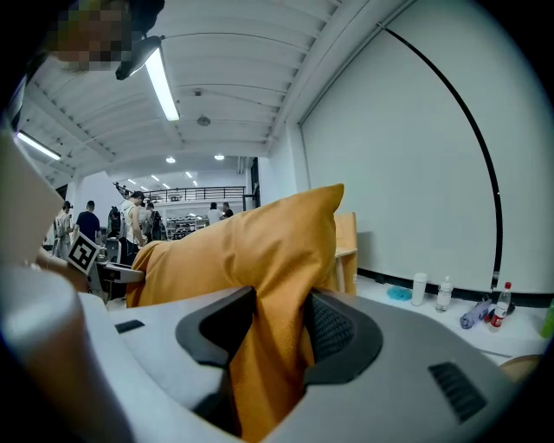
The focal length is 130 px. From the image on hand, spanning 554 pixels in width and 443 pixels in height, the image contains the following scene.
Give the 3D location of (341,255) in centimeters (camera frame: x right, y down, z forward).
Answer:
(40.6, 20.0, 77.7)

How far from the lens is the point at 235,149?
8.547ft

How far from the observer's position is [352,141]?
3.321ft

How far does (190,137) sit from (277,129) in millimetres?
1804

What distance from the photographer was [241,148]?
104.37 inches

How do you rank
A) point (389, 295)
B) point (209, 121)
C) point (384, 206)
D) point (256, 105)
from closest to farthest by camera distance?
1. point (389, 295)
2. point (384, 206)
3. point (209, 121)
4. point (256, 105)

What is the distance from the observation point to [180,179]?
4.479m

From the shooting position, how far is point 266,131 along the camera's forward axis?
93.73 inches

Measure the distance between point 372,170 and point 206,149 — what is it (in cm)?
301.4

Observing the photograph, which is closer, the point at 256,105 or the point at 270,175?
the point at 256,105

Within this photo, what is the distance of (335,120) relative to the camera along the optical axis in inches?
45.27

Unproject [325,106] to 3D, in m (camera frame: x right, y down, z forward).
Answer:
(0.581, -1.453, 1.240)

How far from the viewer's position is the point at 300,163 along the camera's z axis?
1.771 metres

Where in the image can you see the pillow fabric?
(269, 347)

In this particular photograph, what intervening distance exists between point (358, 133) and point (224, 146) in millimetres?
2640

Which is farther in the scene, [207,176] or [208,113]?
[207,176]

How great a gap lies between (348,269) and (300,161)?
5.074 feet

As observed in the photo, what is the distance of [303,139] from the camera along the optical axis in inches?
71.21
